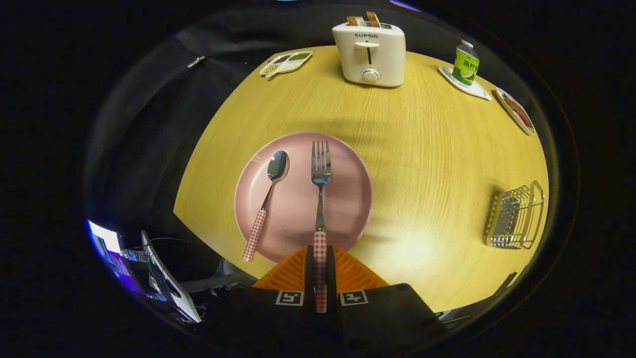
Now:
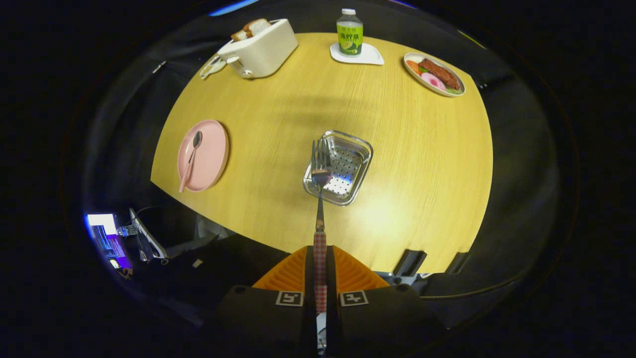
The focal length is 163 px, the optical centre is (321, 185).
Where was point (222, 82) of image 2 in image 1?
[306, 86]
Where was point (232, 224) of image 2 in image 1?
hidden
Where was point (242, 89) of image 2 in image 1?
[354, 96]
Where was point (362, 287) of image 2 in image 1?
on the gripper
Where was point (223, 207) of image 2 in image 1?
hidden
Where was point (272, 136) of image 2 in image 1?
[439, 175]
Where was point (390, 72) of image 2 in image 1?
[496, 110]
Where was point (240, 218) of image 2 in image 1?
hidden
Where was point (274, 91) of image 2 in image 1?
[413, 109]
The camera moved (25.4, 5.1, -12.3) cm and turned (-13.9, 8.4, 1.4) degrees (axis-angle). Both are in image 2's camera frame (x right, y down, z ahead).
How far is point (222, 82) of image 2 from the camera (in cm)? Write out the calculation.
In image 1: (306, 86)
Lens distortion: too large to triangulate
Depth ≈ 36.3 cm
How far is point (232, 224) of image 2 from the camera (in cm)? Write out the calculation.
In image 1: hidden, so can't triangulate
Depth ≈ 34.7 cm
